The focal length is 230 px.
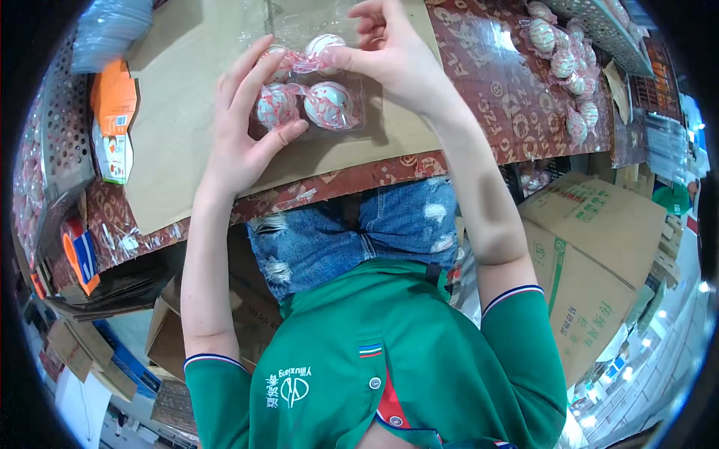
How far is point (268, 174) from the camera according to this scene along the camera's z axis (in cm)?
24.5

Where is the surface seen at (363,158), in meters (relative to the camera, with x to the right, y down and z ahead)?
(-0.001, -0.081, 0.255)

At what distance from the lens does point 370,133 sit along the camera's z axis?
244mm

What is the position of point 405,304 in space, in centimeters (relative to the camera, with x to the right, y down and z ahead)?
(5.0, 9.2, 26.8)

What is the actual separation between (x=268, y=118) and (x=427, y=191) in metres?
0.226

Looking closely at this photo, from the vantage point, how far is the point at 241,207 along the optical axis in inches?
10.26

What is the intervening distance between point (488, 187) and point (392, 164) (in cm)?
11.5

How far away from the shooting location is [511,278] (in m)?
0.230

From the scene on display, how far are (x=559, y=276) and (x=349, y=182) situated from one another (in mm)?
557

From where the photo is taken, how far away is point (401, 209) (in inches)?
13.61

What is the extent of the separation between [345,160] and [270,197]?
0.100m

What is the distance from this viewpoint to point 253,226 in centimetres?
30.6

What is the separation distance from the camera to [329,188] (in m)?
0.267

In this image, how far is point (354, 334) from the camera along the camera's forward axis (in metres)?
0.222

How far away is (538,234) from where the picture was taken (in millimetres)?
476

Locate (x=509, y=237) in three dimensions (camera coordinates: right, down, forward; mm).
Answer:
(164, 9, 225)

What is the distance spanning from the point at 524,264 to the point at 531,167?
627 mm
